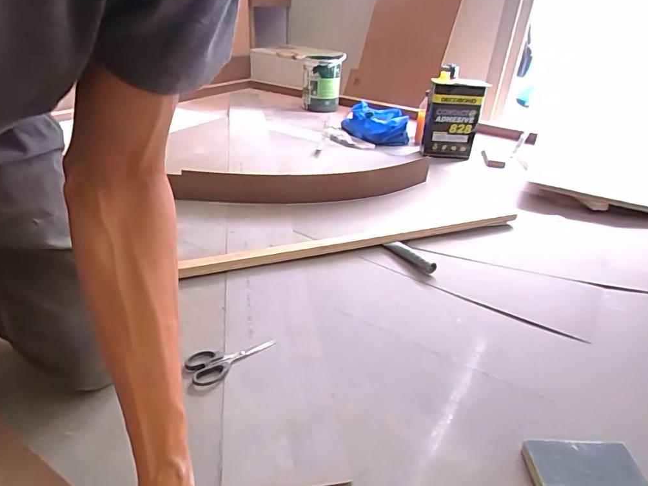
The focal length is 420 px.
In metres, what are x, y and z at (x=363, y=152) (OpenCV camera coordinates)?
(0.154, -0.349, 1.613)

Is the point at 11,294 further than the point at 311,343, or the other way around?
the point at 311,343

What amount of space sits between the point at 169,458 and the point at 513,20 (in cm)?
231.6

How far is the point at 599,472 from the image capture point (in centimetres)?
46.1

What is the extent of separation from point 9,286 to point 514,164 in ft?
5.08

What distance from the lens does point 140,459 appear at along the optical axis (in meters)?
0.32

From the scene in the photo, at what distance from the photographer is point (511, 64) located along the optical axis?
218.8cm

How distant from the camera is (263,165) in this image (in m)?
1.93

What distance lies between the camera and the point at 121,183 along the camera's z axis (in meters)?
0.31

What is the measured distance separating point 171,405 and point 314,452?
239mm

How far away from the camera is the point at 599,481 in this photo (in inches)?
17.78

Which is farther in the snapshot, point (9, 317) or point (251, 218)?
point (251, 218)

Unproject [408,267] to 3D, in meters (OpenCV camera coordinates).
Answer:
(0.175, 0.052, 0.869)

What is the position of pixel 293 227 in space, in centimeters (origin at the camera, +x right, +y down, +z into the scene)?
(-7.2, -3.8, 100.0)

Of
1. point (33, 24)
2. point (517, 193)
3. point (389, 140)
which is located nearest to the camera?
point (33, 24)

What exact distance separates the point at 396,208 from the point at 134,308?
923mm

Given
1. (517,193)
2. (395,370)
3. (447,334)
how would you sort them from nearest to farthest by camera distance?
(395,370) → (447,334) → (517,193)

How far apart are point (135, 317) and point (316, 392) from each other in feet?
1.07

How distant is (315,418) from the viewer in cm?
53.6

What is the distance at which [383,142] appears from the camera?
1.63 metres

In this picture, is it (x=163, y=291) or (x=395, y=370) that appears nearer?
(x=163, y=291)

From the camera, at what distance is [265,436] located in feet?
1.67

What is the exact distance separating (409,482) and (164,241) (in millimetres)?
370
